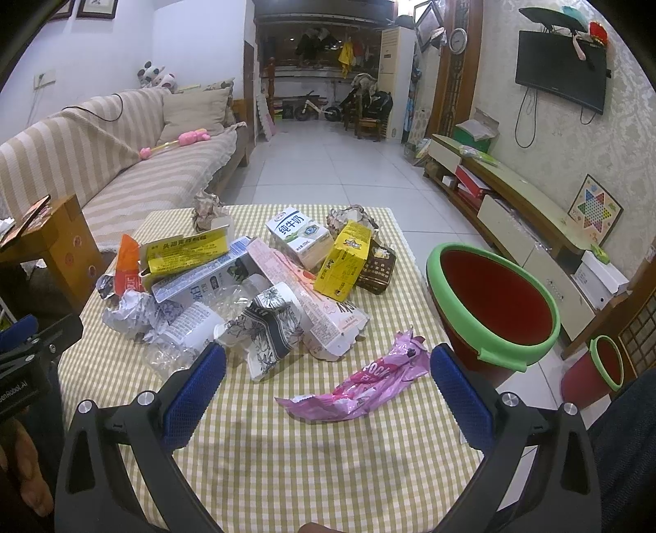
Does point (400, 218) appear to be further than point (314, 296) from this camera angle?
Yes

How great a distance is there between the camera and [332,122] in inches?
147.22

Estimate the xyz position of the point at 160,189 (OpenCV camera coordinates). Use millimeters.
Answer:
(-565, -293, 675)

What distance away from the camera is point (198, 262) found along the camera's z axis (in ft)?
0.88

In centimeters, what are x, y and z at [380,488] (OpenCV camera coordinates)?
(4.5, 18.3, 15.7)

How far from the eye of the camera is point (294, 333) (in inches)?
8.05

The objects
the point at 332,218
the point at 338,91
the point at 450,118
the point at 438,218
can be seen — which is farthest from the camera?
the point at 338,91

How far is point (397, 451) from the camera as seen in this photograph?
183 millimetres

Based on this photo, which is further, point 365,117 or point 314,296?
point 365,117

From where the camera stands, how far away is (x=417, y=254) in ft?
3.77

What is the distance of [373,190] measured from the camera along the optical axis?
164.5cm

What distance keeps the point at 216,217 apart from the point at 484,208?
1.46 metres

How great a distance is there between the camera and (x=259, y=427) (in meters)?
0.20

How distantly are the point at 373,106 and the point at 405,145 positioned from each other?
2.047ft

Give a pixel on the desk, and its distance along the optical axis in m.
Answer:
(287, 472), 0.166 m

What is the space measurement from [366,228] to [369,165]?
197.6cm

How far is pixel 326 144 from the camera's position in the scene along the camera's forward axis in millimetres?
2516

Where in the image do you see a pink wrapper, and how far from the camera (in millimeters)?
[365,386], 213 millimeters

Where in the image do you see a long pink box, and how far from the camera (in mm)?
(312,295), 254 mm

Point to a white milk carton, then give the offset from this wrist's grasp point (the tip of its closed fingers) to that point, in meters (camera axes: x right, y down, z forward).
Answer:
[297, 234], offset (-0.042, -0.092, 0.201)

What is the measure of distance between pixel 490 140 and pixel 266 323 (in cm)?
215.8

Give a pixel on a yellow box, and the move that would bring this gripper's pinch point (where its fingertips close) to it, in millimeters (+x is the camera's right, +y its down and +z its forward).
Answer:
(347, 258), offset (17, -53, 115)
